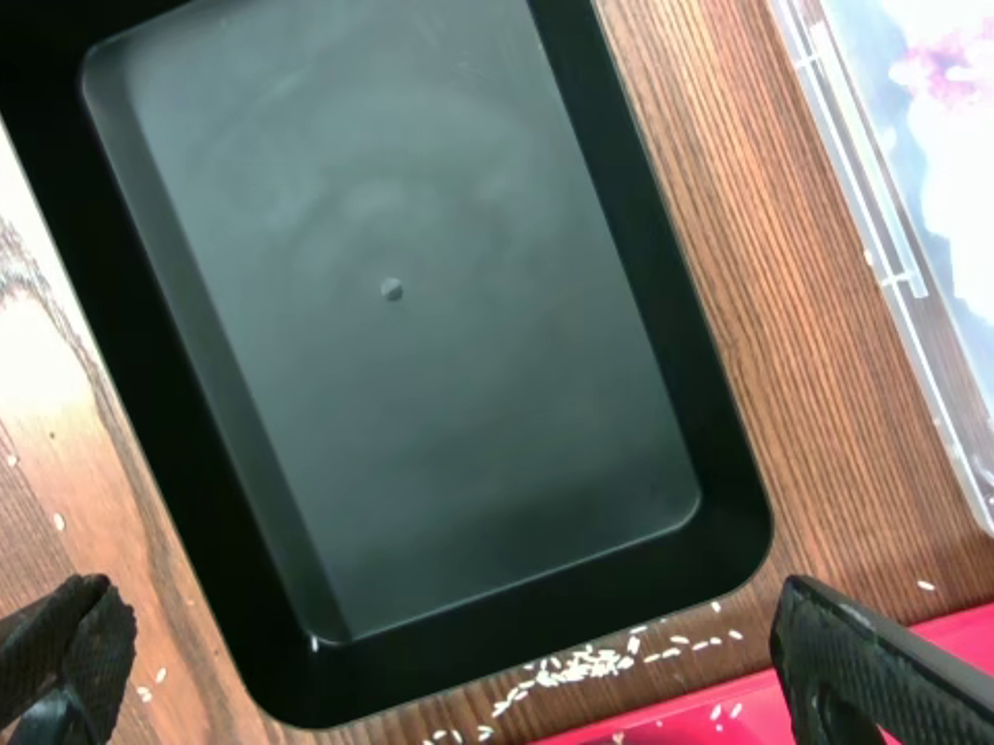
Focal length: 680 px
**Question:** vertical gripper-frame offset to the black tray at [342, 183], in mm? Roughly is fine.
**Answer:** 26 mm up.

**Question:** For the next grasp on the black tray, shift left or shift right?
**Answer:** Left.

